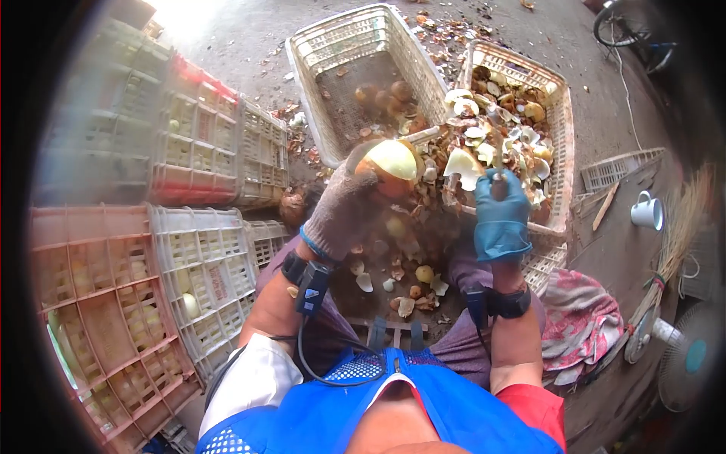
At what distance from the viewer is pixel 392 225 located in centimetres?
66.4

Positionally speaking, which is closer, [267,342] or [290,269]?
[267,342]

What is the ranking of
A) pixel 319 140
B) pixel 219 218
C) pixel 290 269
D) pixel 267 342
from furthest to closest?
1. pixel 319 140
2. pixel 219 218
3. pixel 290 269
4. pixel 267 342

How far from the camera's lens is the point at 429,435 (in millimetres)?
148

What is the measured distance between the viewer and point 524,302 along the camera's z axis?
256 millimetres

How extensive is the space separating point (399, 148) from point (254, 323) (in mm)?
303

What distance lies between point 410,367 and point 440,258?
1.690 feet

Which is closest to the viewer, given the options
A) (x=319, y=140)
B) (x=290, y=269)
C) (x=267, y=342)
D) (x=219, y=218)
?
(x=267, y=342)

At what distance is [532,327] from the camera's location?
0.259 metres

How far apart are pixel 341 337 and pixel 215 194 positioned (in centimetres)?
41.6

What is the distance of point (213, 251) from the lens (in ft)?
1.295

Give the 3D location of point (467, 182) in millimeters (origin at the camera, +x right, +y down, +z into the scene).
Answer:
(130, -80, 337)

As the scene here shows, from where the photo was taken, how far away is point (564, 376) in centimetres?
38.9

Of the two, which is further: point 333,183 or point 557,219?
point 557,219

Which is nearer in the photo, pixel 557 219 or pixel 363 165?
pixel 363 165

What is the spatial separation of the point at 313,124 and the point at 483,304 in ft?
1.712

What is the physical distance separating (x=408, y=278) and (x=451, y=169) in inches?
19.52

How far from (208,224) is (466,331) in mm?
576

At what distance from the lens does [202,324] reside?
0.311m

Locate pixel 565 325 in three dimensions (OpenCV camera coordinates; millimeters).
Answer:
(433, 215, 394)

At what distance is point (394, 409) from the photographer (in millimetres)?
186

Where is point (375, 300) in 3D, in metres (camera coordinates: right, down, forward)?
(-0.028, 0.230, 0.790)

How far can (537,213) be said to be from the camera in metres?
0.567
